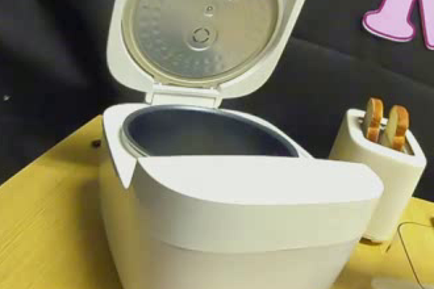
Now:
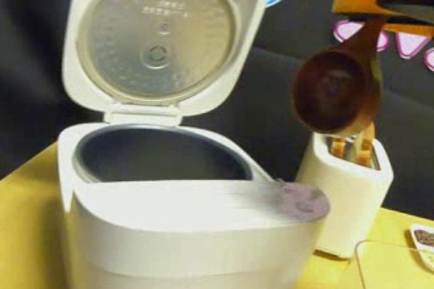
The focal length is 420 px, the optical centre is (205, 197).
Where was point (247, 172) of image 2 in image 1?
[293, 153]
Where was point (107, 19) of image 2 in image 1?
out of view
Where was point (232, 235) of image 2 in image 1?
[297, 209]
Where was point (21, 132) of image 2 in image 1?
[46, 117]
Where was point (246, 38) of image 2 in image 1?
[288, 22]
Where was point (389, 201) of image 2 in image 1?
[419, 189]
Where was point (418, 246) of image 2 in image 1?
out of view
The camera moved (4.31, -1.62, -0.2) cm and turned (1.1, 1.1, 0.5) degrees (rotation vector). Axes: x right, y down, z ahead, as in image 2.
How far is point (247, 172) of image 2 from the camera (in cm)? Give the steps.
Match in image 1: (293, 153)
Lens distortion: too large to triangulate
Depth ≈ 47.3 cm
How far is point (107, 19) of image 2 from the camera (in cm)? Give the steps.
Match in image 1: out of view, so can't triangulate
Depth ≈ 44.6 cm
